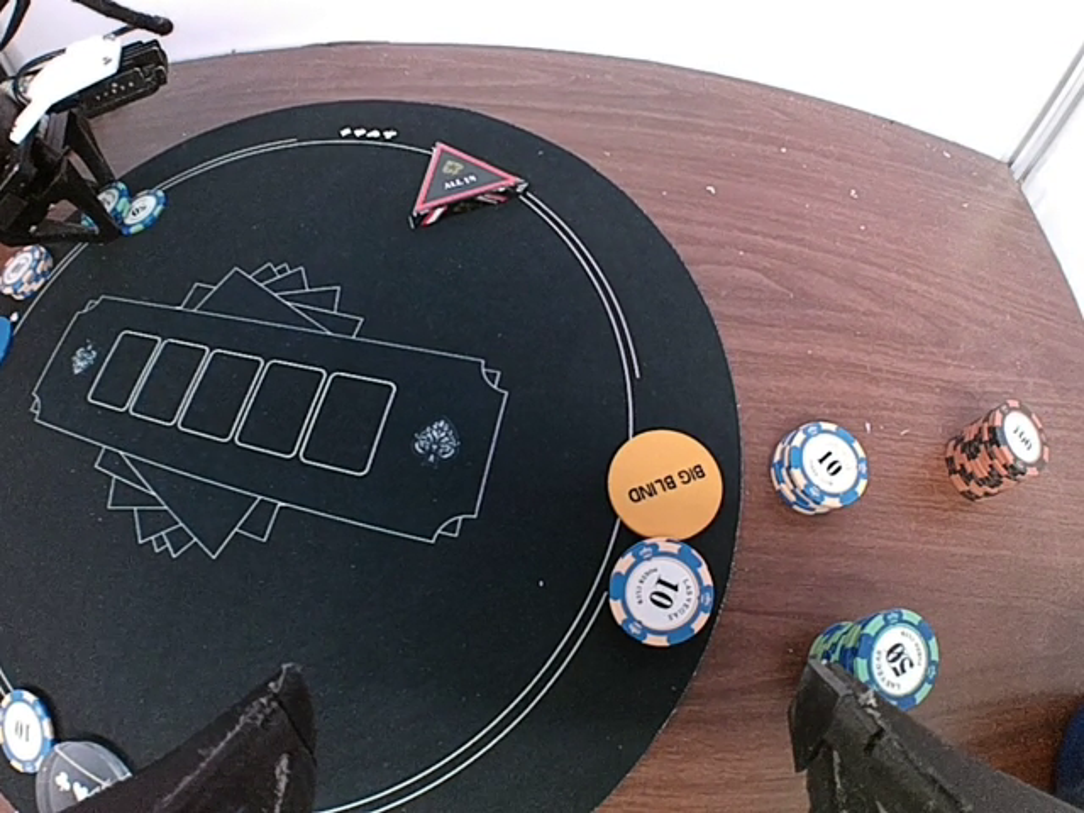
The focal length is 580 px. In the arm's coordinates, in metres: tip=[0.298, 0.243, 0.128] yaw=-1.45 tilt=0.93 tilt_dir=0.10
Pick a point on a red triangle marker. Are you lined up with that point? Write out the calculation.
Red triangle marker: at (461, 182)
Where the gripper would land if it went straight down: (550, 704)
Error right in the picture ≈ -0.049 m
Error up in the picture ≈ 0.260 m
Picture right, in the arm's axes = (cos(yaw), sin(yaw)) = (cos(-1.45), sin(-1.45)) = (0.121, -0.993)
Picture up, in the arm's axes = (-sin(yaw), cos(yaw)) = (0.993, 0.121)
Move = error right × picture right + error up × picture up = -0.049 × (0.121, -0.993) + 0.260 × (0.993, 0.121) = (0.252, 0.080) m
Goal = tip + move = (0.298, 0.243) + (0.252, 0.080) = (0.550, 0.323) m
Length of the move = √(0.252² + 0.080²) = 0.264 m
Lined up (within 0.02 m)? 0.264 ≥ 0.02, so no
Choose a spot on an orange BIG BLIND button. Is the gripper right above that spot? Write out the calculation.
Orange BIG BLIND button: at (664, 481)
Where the gripper would land if it went straight down: (550, 704)
Error right in the picture ≈ 0.047 m
Error up in the picture ≈ 0.088 m
Picture right, in the arm's axes = (cos(yaw), sin(yaw)) = (cos(-1.45), sin(-1.45)) = (0.121, -0.993)
Picture up, in the arm's axes = (-sin(yaw), cos(yaw)) = (0.993, 0.121)
Move = error right × picture right + error up × picture up = 0.047 × (0.121, -0.993) + 0.088 × (0.993, 0.121) = (0.093, -0.036) m
Goal = tip + move = (0.298, 0.243) + (0.093, -0.036) = (0.391, 0.207) m
Length of the move = √(0.093² + (-0.036)²) = 0.100 m
Lined up (within 0.02 m)? 0.100 ≥ 0.02, so no
